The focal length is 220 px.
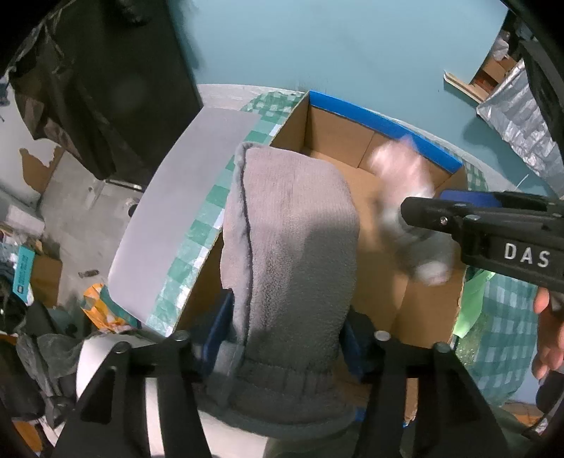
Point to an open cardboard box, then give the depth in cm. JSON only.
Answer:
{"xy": [335, 134], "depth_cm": 27.4}

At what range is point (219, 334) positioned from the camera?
87mm

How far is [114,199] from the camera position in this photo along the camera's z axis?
1078 mm

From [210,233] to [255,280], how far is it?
193 millimetres

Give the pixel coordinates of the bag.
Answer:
[405,173]

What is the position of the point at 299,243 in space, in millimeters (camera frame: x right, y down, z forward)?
(10, 3, 113)

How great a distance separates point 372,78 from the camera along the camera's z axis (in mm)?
581

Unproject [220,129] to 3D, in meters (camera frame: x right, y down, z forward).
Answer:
(-0.107, -0.190, 0.336)

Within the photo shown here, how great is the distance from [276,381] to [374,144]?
0.28 meters

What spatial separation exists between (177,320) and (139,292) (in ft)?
0.53

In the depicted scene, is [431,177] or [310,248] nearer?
[310,248]

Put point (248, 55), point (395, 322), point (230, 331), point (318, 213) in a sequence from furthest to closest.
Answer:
point (248, 55) → point (395, 322) → point (318, 213) → point (230, 331)

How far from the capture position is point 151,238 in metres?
0.28

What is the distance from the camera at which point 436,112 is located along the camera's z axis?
23.11 inches

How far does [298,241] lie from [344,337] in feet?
0.18

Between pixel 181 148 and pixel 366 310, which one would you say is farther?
pixel 181 148

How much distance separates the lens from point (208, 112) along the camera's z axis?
1.153ft

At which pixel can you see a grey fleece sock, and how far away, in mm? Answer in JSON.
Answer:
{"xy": [289, 247], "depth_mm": 112}

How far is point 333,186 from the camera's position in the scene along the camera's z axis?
0.13 m

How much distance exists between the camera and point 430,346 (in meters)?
0.15
